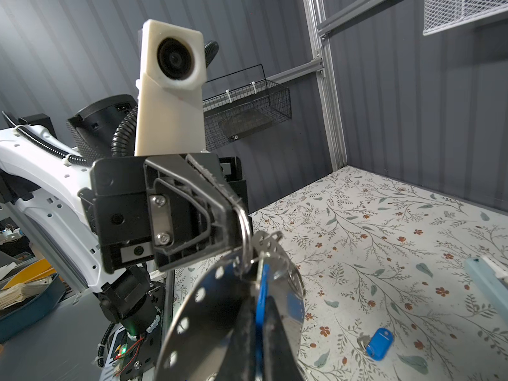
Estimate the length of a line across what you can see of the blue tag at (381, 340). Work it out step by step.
True size ~ 4.6 cm
Opposite edges: (371, 358), (388, 330)
Apparent size = sqrt((388 - 371)**2 + (358 - 330)**2) = 33 px
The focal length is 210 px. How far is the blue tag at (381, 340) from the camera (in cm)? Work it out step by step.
Distance = focal length * true size / apparent size = 210 * 4.6 / 33 = 29.3 cm
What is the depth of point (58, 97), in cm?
56.4
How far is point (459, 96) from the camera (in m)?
0.46
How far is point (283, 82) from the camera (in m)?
0.74
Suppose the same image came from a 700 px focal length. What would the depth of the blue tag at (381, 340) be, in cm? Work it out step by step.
Distance = focal length * true size / apparent size = 700 * 4.6 / 33 = 97.6 cm
